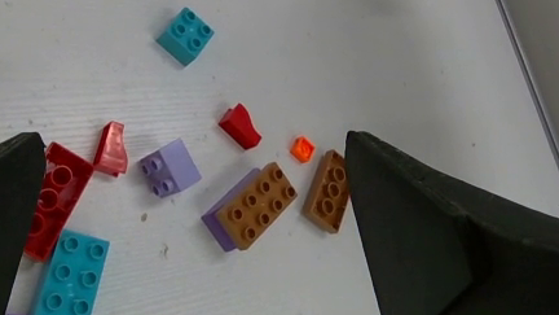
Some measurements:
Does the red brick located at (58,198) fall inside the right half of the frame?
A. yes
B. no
B
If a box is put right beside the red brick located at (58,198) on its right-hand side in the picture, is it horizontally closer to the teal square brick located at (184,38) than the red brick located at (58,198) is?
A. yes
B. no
A
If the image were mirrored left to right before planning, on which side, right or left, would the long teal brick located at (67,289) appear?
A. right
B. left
A
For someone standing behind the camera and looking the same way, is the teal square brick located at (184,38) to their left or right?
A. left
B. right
A
